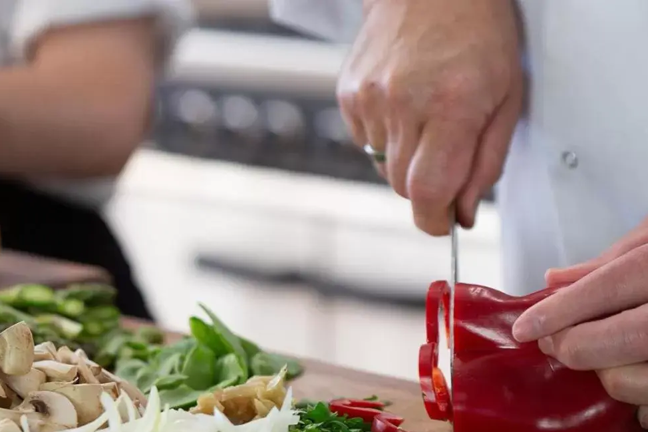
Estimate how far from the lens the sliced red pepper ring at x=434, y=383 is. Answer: 841 mm.
